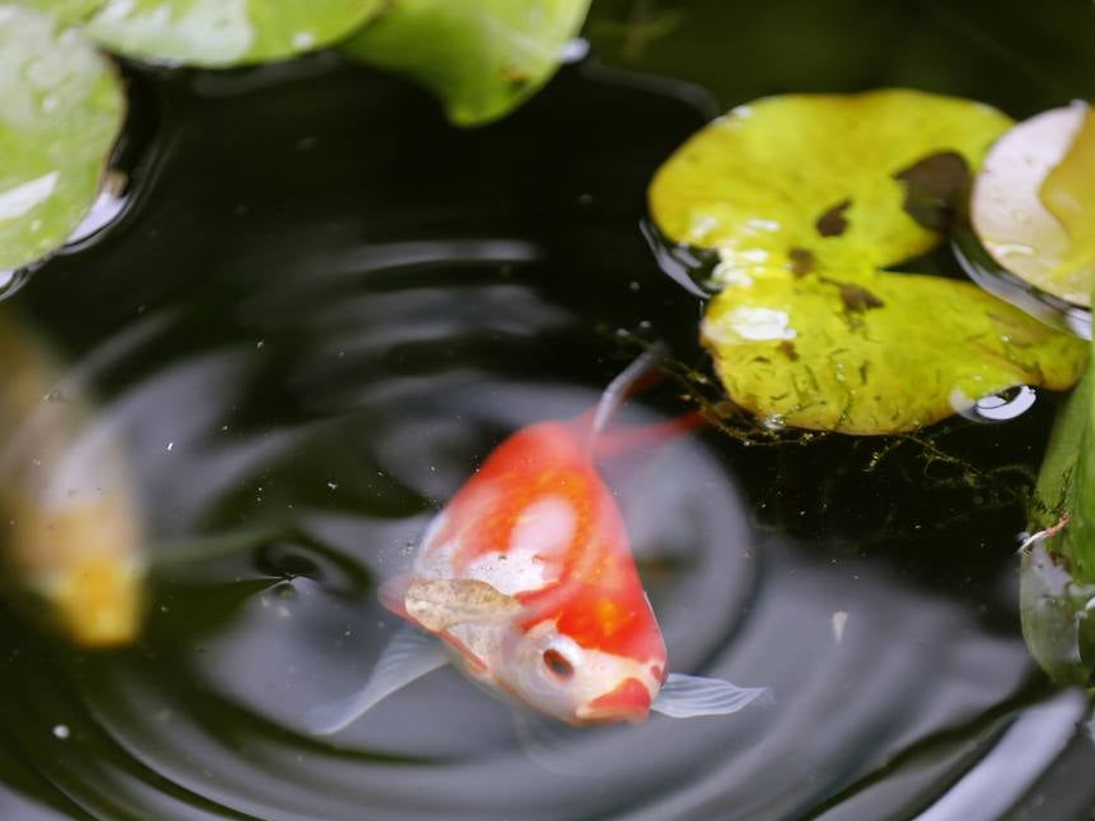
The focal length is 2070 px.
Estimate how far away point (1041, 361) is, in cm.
45.2
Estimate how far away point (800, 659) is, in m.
0.424
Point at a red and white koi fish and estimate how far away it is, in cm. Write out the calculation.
Position in the image: (543, 588)
Opposite edges: (500, 688), (646, 357)
Span in pixels = √((646 - 500)² + (688 - 357)²) = 362 px
Actual span ≈ 7.2 cm
Distance from the camera = focal length × actual span / span in pixels = 2070 × 7.2 / 362 = 41.2 cm
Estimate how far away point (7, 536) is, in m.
0.445
